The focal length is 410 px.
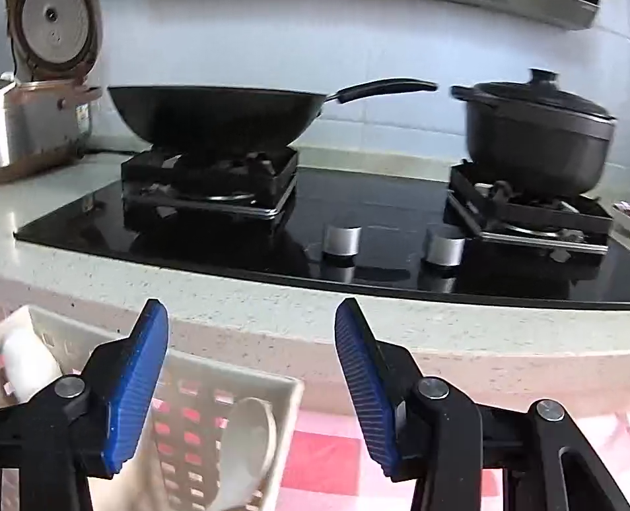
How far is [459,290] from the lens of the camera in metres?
0.358

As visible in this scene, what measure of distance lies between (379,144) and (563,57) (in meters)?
0.486

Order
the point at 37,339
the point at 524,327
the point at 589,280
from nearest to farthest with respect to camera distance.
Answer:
the point at 37,339 → the point at 524,327 → the point at 589,280

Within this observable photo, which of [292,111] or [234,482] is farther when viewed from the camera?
[292,111]

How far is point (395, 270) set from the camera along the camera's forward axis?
38.4 centimetres

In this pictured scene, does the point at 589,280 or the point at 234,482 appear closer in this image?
the point at 234,482

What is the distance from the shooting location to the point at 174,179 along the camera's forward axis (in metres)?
0.490

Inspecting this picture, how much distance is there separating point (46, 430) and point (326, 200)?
542mm

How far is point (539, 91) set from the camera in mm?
437

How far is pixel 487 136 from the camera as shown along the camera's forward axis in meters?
0.487

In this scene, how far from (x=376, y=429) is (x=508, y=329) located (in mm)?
267

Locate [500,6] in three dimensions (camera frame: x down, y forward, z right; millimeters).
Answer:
(-458, 622, 381)

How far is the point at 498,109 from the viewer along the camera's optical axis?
0.446m

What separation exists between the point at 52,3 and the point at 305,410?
895 millimetres

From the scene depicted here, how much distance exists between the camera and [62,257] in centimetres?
34.0

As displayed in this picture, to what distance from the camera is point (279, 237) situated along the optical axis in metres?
0.439

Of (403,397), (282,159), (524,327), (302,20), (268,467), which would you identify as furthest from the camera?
(302,20)

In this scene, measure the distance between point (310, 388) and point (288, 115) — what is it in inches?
12.23

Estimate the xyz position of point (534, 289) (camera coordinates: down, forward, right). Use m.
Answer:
(0.039, 0.369, 0.222)

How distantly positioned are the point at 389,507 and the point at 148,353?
0.796ft

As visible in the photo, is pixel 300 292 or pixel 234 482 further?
pixel 300 292

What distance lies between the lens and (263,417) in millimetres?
158

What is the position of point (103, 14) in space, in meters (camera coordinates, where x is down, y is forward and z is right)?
(-0.553, 0.725, -0.474)
